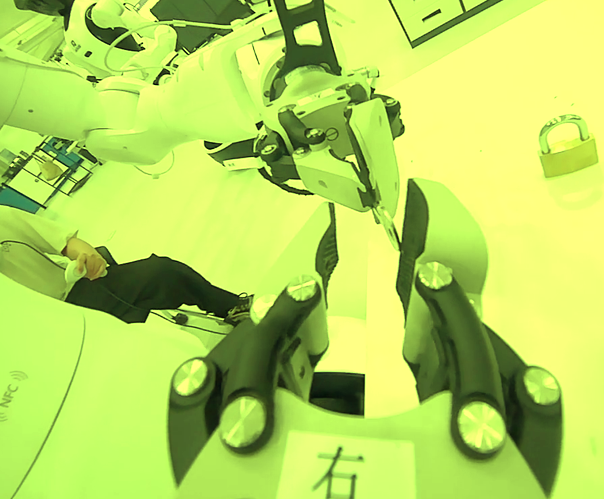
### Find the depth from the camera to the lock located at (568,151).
Depth: 226 mm.

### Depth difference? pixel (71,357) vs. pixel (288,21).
Roughly 129 mm.

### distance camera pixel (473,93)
369 mm from the camera.

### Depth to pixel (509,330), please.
That's 227 mm.

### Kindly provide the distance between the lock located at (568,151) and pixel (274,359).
Roughly 289 mm.

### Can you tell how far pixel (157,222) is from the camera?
Roughly 3255 mm from the viewpoint.

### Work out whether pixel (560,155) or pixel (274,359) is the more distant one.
Pixel (560,155) is farther.

